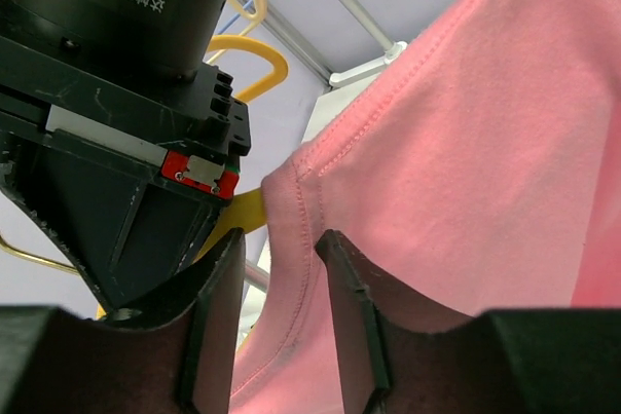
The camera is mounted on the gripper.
With the gripper as reference, the cloth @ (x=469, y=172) sits to the right.
The cloth has a depth from the camera of 16 centimetres.
